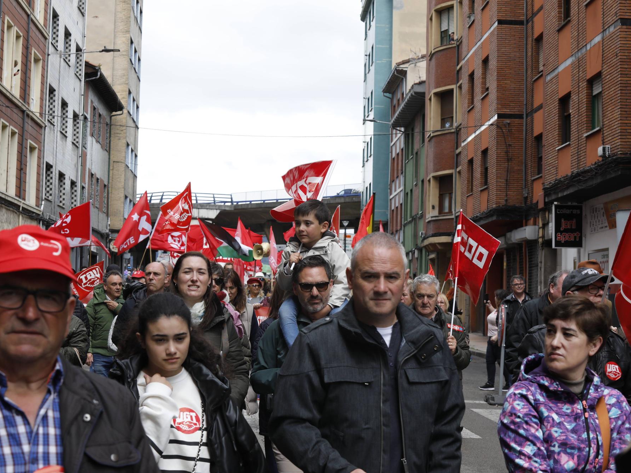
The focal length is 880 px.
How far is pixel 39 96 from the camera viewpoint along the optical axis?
32.5 metres

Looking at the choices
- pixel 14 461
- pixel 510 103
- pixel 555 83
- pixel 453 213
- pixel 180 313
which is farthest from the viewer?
pixel 453 213

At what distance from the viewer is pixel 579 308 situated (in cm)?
438

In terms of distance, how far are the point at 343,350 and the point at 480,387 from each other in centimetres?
1300

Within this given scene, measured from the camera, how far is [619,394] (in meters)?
4.17

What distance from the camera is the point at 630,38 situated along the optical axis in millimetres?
19416

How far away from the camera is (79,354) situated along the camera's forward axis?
8.88 metres

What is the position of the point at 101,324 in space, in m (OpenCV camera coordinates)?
(-2.65, 1.08, 10.84)

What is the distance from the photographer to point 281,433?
3.82 metres

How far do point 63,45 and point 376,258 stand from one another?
3585cm

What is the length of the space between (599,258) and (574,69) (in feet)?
16.3

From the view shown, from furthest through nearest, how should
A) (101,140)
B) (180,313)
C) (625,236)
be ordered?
(101,140), (625,236), (180,313)

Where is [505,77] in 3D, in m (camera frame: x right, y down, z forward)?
(6.40, -5.36, 29.67)

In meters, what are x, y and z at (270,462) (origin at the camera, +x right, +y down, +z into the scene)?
(-0.30, 1.50, 5.81)

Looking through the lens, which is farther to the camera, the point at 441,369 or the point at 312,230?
the point at 312,230

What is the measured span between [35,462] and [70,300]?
444 mm

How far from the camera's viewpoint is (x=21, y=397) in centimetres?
235

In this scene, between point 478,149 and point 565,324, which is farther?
point 478,149

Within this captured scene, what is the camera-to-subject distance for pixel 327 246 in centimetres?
660

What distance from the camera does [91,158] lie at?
4464 cm

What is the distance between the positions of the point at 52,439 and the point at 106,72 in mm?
54961

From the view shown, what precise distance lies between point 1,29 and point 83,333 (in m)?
20.7

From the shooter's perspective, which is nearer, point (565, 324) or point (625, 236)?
point (565, 324)
